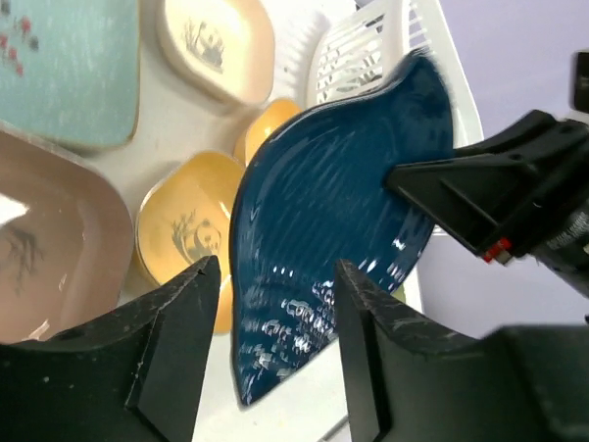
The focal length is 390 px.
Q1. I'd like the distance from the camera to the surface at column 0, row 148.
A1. 224 mm.

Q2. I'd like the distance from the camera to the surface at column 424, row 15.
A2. 600 mm.

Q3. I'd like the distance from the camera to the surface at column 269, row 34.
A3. 442 mm.

